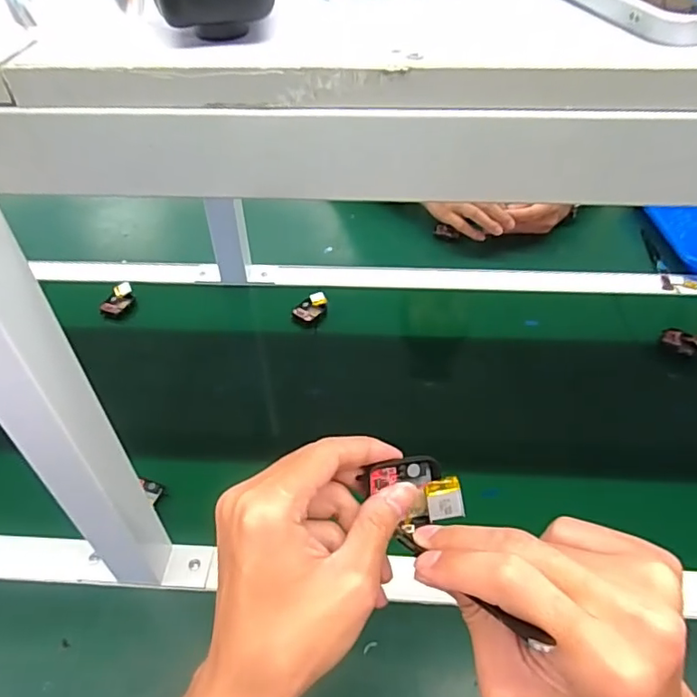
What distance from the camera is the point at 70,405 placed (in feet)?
1.090

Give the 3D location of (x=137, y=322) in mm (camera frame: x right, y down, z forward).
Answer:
(-298, -37, 771)

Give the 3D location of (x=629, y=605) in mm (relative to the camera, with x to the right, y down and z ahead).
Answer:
(103, 94, 200)

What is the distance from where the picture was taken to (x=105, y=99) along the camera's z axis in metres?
0.232

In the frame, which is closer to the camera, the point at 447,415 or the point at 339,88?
the point at 339,88

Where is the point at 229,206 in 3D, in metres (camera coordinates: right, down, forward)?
(-0.155, -0.184, 0.714)

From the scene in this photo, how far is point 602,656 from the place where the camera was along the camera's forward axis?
0.613 ft

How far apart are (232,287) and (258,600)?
60.9cm

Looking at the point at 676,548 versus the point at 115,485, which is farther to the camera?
the point at 676,548

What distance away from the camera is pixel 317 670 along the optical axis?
0.229m

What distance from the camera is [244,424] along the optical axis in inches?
37.45

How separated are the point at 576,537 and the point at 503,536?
3.8 cm

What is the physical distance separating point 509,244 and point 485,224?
10.5 centimetres

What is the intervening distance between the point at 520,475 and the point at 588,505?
10.8 cm

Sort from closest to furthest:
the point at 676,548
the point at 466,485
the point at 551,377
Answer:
1. the point at 676,548
2. the point at 551,377
3. the point at 466,485

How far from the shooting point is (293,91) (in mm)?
226

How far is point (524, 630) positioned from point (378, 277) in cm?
65.4

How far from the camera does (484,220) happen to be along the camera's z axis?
0.797 metres

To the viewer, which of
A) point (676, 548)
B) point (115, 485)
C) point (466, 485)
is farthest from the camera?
point (466, 485)

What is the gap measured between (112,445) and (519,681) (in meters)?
0.295

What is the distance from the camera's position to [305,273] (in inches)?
31.39

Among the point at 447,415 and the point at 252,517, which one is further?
the point at 447,415

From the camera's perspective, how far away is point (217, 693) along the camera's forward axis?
23.4 cm
